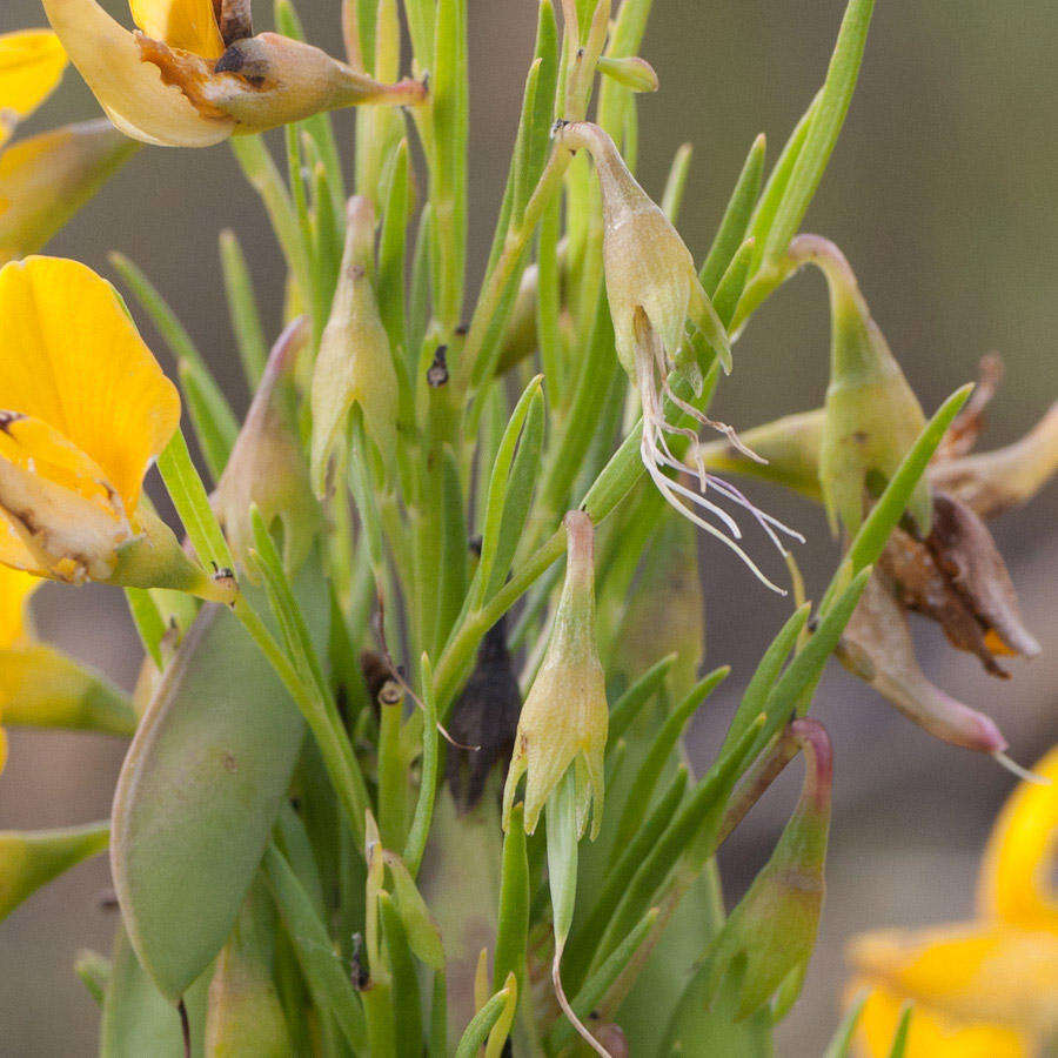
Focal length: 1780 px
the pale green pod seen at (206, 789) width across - 0.6 centimeters
